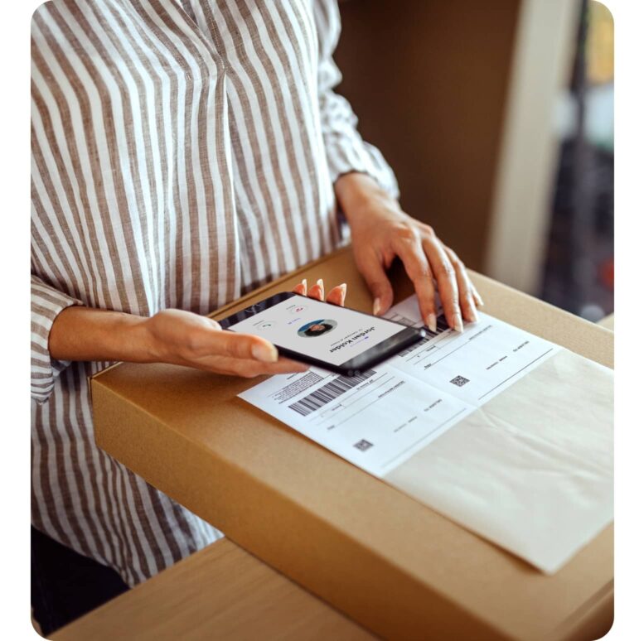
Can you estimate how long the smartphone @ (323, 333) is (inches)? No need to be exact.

roughly 5 inches

